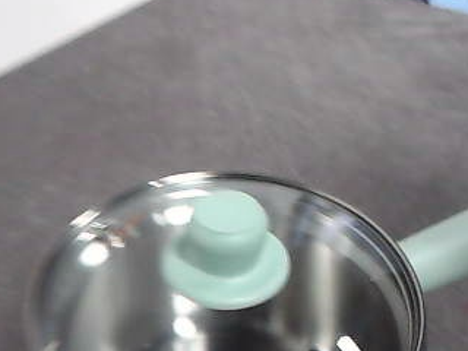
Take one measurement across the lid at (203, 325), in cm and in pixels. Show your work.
Actual size ~ 15.3 cm
Endpoints: (30, 320), (422, 332)
Apparent size = sqrt((422 - 30)**2 + (332 - 320)**2) = 392 px
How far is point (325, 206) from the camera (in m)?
0.306
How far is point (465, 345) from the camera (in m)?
0.433
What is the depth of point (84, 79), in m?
0.722
